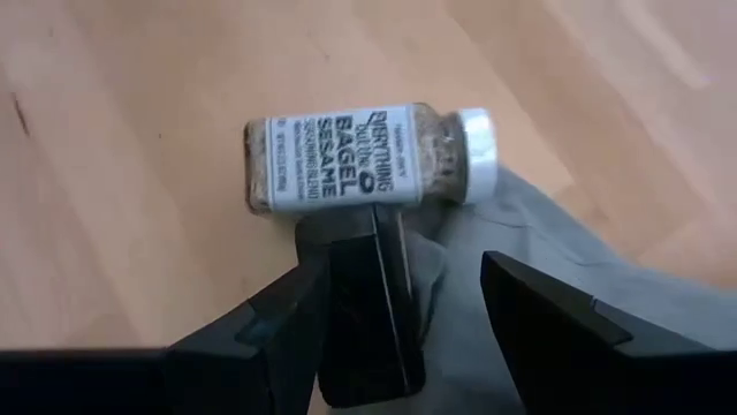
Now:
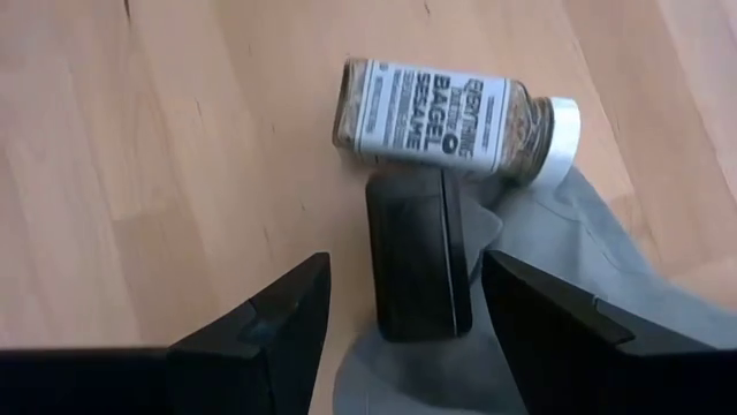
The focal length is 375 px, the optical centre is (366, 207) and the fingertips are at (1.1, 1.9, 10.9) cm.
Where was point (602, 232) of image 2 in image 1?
[556, 229]
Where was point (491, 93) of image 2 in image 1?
[396, 121]
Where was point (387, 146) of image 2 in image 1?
[303, 201]
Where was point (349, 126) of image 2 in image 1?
[261, 189]
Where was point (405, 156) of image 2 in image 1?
[324, 205]
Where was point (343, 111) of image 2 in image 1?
[252, 176]
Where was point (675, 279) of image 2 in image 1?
[642, 258]
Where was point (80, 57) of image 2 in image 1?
out of view
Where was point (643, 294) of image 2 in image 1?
[611, 284]
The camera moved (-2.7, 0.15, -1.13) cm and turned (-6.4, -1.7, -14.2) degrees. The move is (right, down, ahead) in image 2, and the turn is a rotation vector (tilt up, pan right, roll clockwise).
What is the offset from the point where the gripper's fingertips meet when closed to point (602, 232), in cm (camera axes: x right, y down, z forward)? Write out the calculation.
In image 1: (556, 229)
Lens distortion: small
Corrected for the turn = (556, 229) rotated by (6.4, 1.7, 14.2) degrees = (562, 235)
Shift in x = 562 − 602 = -40 px
Pixels from centre = 562 − 366 = 196 px
Depth = (focal length × move right − pixels from centre × move ahead) ÷ shift = (375 × (-2.7) − 196 × (-1.13)) ÷ (-40) = (-1012.5 − (-221.48)) ÷ (-40) = -791.02 ÷ (-40) = 19.8 cm
Right of the camera ≈ 12.7 cm
Down from the camera ≈ 1.3 cm
Offset = (right, down, depth) − fingertips = (12.7, 1.3, 19.8) − (1.1, 1.9, 10.9) = (11.6, -0.6, 8.9) cm
Is that point where the fingertips would close? no
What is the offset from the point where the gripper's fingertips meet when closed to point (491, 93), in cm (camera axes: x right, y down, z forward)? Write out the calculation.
In image 1: (396, 121)
Lens distortion: small
Corrected for the turn = (396, 121) rotated by (6.4, 1.7, 14.2) degrees = (434, 87)
Shift in x = 434 − 491 = -57 px
Pixels from centre = 434 − 366 = 68 px
Depth = (focal length × move right − pixels from centre × move ahead) ÷ shift = (375 × (-2.7) − 68 × (-1.13)) ÷ (-57) = (-1012.5 − (-76.84)) ÷ (-57) = -935.66 ÷ (-57) = 16.4 cm
Right of the camera = (x − centre x) × depth ÷ focal length = (491 − 366) × 16.4 ÷ 375 = 5.5 cm
Down from the camera = (y − centre y) × depth ÷ focal length = (93 − 207) × 16.4 ÷ 375 = -5.0 cm
Offset = (right, down, depth) − fingertips = (5.5, -5.0, 16.4) − (1.1, 1.9, 10.9) = (4.4, -6.9, 5.5) cm
Is that point where the fingertips would close? no
